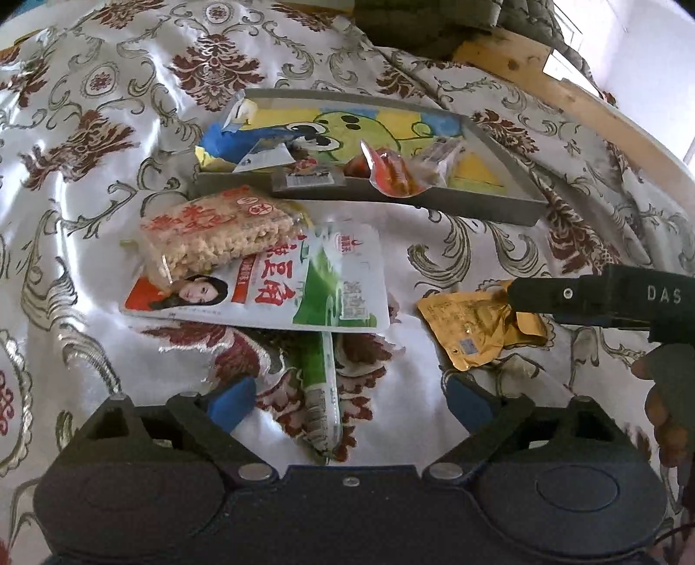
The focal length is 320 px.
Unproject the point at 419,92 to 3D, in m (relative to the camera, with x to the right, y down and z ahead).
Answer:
(0.120, -0.366, 0.481)

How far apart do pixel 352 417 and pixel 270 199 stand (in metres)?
0.146

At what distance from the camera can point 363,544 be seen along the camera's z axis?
4.1cm

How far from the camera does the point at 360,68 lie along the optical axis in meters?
0.513

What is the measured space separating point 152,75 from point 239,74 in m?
0.142

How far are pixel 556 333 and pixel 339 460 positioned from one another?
186 millimetres

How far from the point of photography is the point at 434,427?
165mm

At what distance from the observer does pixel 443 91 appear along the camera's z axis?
496mm

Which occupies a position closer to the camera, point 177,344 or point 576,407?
point 576,407

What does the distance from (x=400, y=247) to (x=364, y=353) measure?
0.332 feet

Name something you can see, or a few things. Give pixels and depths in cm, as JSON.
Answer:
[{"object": "grey tray", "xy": [500, 207], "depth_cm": 28.0}, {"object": "patterned cloth", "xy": [87, 183], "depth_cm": 19.1}, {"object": "white pouch", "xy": [304, 283], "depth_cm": 17.7}, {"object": "slim green snack stick", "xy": [320, 391], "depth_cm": 15.3}, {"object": "rice cracker pack", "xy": [217, 233], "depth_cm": 16.8}]

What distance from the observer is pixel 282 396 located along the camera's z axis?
0.151 m

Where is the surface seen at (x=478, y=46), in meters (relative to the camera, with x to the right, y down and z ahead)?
(0.282, -0.563, 0.515)

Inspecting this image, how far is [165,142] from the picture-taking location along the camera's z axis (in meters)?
0.299

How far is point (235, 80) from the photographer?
38.6cm

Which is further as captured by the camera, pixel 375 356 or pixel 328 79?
pixel 328 79

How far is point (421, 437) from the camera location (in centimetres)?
15.8

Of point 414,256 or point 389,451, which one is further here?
point 414,256
